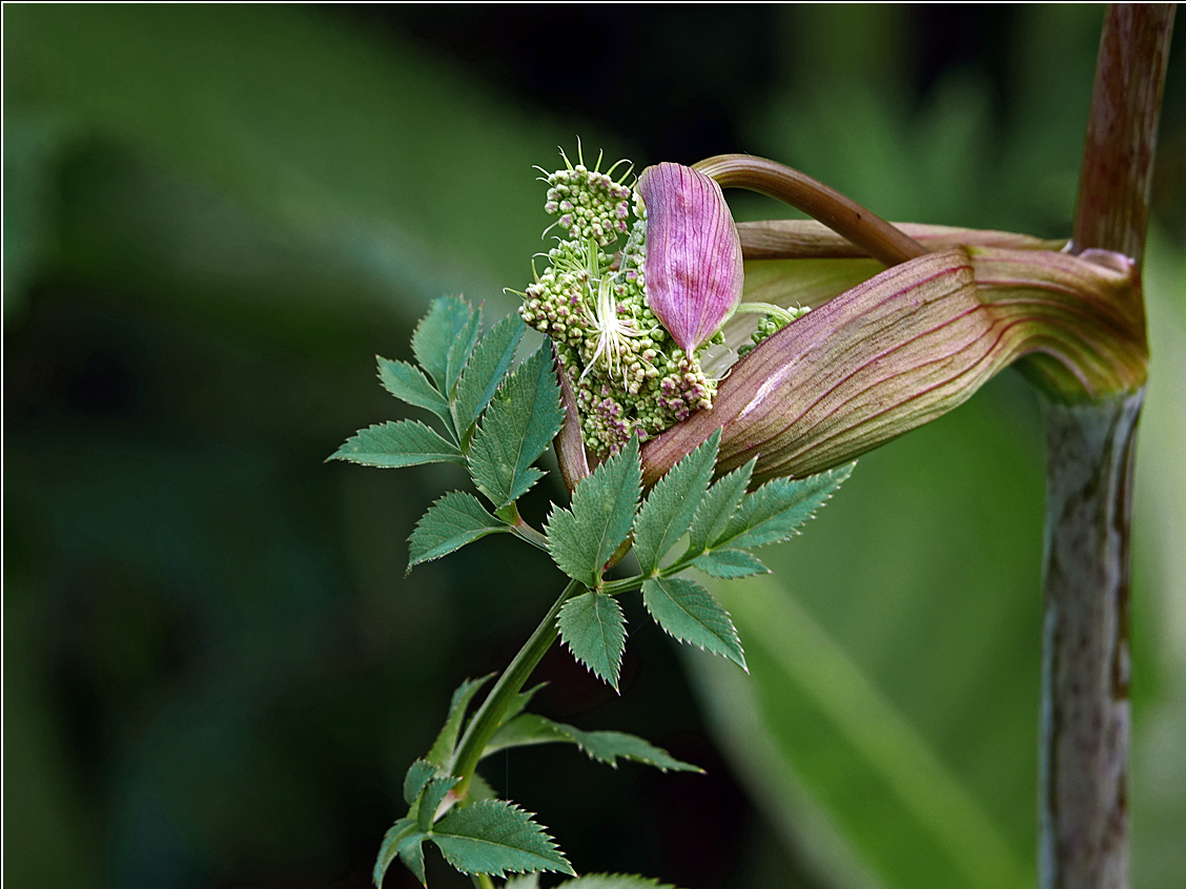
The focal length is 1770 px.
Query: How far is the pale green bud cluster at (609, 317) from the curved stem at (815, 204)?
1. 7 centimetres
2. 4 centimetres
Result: 2
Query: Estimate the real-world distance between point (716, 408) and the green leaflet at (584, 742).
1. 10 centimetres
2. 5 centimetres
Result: 2
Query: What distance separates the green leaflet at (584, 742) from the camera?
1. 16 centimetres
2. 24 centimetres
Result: 2
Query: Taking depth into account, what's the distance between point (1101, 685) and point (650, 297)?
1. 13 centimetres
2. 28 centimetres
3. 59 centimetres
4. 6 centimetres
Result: 1
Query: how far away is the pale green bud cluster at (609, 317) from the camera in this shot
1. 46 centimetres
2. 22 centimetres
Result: 2
